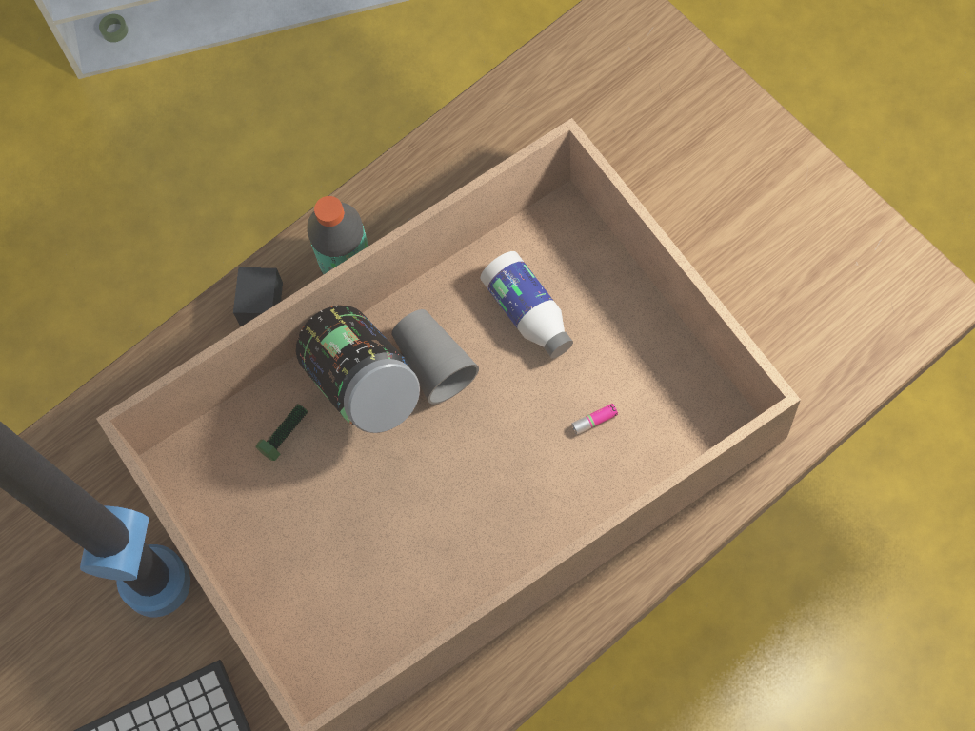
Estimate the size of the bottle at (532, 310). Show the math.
True size ≈ 12.8 cm
Endpoints: (494, 260), (564, 352)
Size in the image = √((564 − 494)² + (352 − 260)²) = 116 px
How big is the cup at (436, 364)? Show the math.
True size ≈ 10.2 cm
Endpoints: (400, 322), (459, 391)
Size in the image = √((459 − 400)² + (391 − 322)²) = 91 px
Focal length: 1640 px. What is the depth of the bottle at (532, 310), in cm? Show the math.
Depth = focal length × true size / size in the image = 1640 × 12.8 / 116 = 181.0 cm
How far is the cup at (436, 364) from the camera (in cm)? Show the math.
Depth = focal length × true size / size in the image = 1640 × 10.2 / 91 = 183.8 cm
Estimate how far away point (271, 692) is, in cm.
157.5
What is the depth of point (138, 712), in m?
1.679
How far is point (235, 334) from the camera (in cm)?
171.2
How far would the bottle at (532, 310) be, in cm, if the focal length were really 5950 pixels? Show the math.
Depth = focal length × true size / size in the image = 5950 × 12.8 / 116 = 656.6 cm
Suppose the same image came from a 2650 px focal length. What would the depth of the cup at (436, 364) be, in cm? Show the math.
Depth = focal length × true size / size in the image = 2650 × 10.2 / 91 = 297.0 cm
